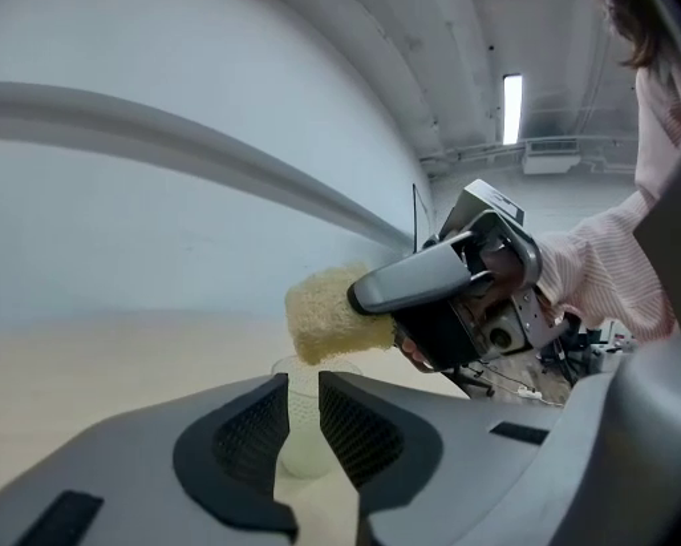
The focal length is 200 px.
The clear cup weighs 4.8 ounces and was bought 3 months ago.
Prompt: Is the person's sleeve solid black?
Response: No, it is pink and striped.

Prompt: Determine whether the surface at (148,138) or the surface at (239,201) is closer to the camera. Tell me briefly.
Response: Looks like the surface at (148,138).

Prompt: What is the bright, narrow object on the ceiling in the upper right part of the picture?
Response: It is a ceiling light.

Prompt: Please estimate how far the yellow sponge at (325,314) lies from the surface at (369,241). (Unit: cm) Tell me briefly.
Response: Roughly 173.1 cm.

Prompt: Say which is more distant from the camera: the surface at (150,214) or the yellow sponge at (325,314). Tell me briefly.
Response: That's the surface at (150,214).

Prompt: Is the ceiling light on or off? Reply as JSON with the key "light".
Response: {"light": "on"}

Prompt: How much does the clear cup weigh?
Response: 4.8 ounces

